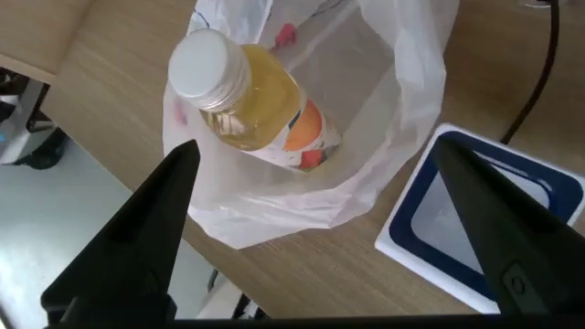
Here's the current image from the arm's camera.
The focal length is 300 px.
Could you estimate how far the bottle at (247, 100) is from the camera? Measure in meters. 0.163 meters
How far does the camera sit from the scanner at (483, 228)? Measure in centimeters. 9.0 centimeters
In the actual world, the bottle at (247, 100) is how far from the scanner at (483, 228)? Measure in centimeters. 12.2 centimeters
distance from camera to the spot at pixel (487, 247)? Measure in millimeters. 88 millimeters
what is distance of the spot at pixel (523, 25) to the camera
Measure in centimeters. 25.0 centimeters
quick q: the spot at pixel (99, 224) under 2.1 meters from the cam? yes
